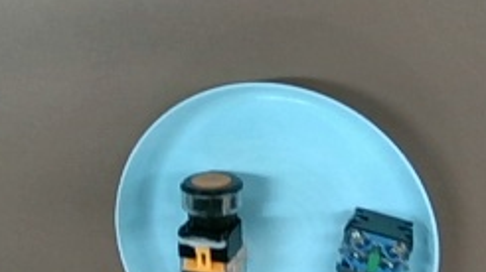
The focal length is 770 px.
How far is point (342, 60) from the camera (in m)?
0.402
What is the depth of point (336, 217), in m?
0.427
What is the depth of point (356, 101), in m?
0.407
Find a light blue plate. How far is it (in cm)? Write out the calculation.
Position in the image: (313, 158)
Edge pixels: (117, 235), (437, 235)
Size in the image = 437 - 117 = 320 px
Physical size ≈ 18.4 cm
Depth = focal length * physical size / size in the image = 770 * 18.4 / 320 = 44.3 cm
